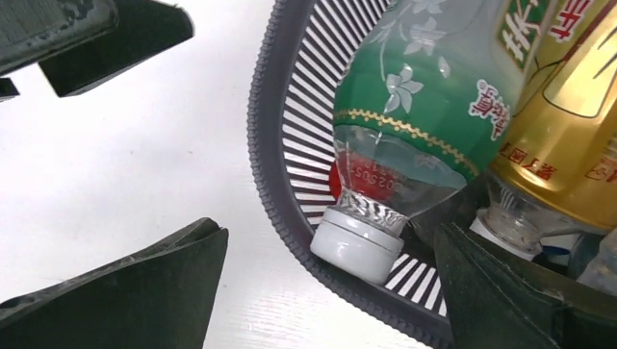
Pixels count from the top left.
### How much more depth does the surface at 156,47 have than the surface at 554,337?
Around 13.9 centimetres

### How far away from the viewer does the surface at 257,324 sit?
Around 47.4 centimetres

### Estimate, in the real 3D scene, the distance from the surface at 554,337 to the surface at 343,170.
Around 8.5 centimetres

